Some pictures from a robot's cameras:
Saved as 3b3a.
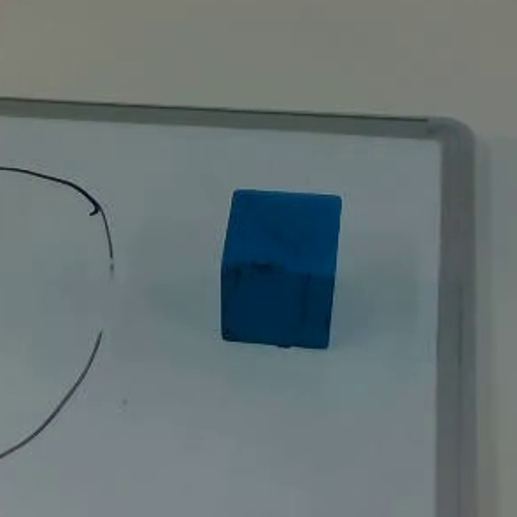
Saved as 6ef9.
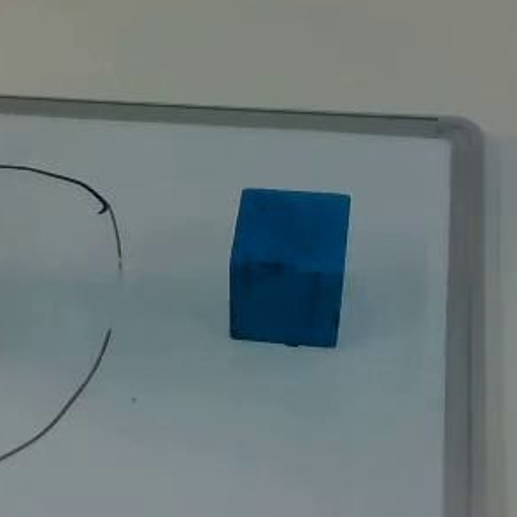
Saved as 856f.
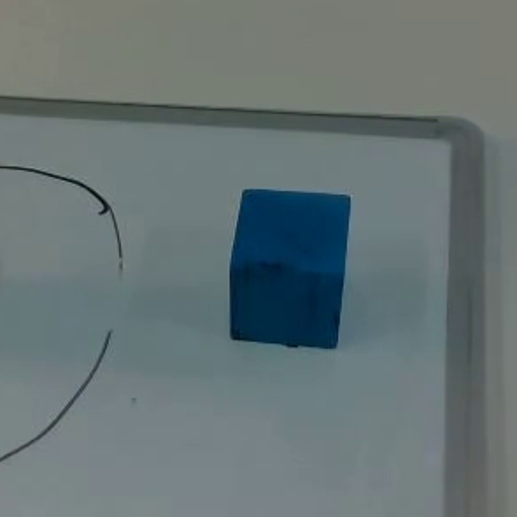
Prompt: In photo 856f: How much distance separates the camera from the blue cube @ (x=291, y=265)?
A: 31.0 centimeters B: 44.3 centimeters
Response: B: 44.3 centimeters

